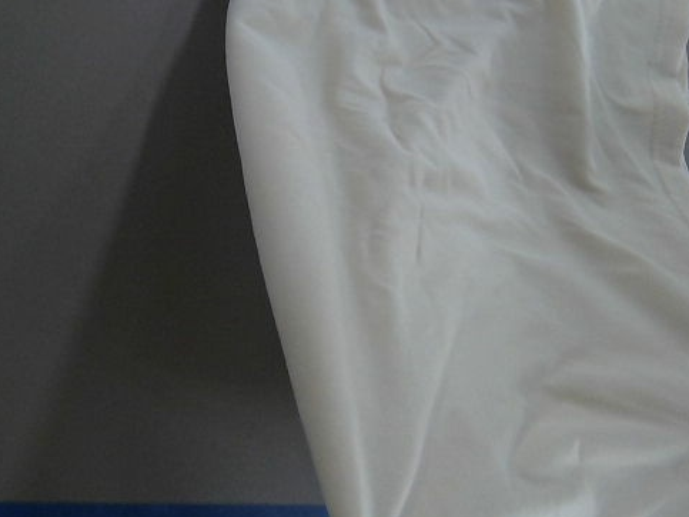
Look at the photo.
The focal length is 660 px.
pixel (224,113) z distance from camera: 27.9 centimeters
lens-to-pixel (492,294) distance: 31.6 centimeters
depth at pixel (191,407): 27.3 centimeters
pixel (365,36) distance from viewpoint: 29.0 centimeters
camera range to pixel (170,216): 26.8 centimeters
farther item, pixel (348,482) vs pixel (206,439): Pixel (206,439)
